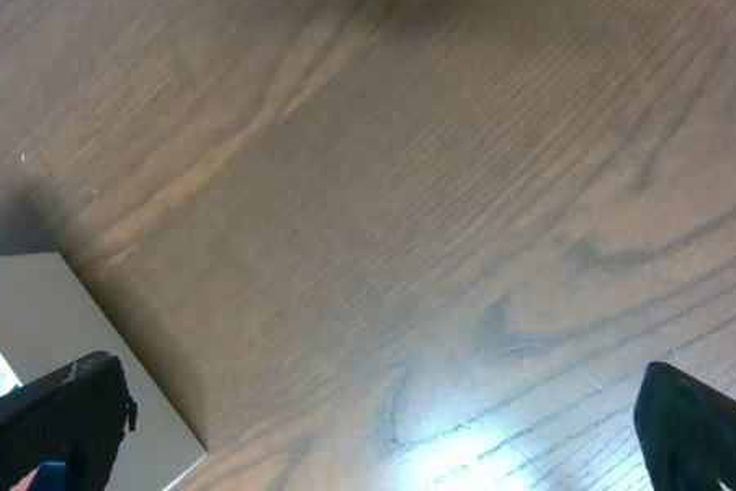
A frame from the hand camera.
Prompt: Estimate how far the box at pixel (13,298) sits to the left or right of the gripper tips.
Response: 230 mm left

